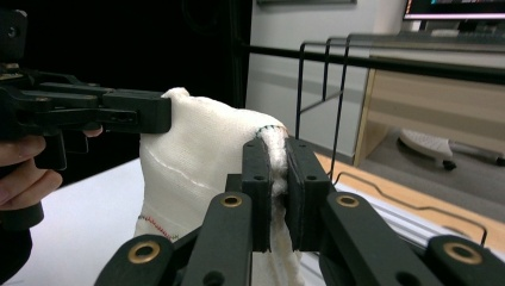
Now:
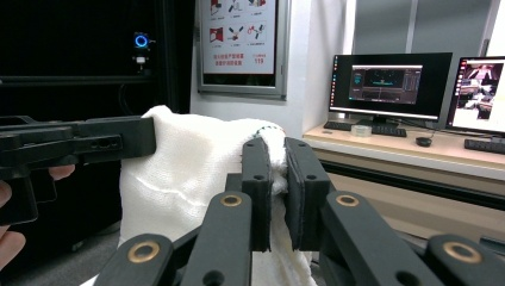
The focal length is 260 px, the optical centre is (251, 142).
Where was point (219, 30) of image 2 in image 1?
out of view
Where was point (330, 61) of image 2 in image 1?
out of view
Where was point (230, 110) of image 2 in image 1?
[291, 21]
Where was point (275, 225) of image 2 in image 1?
moved
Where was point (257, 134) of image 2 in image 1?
moved
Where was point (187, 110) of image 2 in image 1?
[249, 24]
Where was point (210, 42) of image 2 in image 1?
out of view
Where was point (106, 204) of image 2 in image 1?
hidden
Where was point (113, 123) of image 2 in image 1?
moved
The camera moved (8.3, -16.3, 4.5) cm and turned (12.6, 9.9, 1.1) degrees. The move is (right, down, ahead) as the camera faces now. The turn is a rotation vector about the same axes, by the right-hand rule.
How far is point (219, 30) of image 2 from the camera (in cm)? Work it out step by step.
In image 1: out of view, so can't triangulate
Depth: about 153.4 cm
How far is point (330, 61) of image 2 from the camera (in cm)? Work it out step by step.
In image 1: out of view, so can't triangulate
Depth: about 161.5 cm
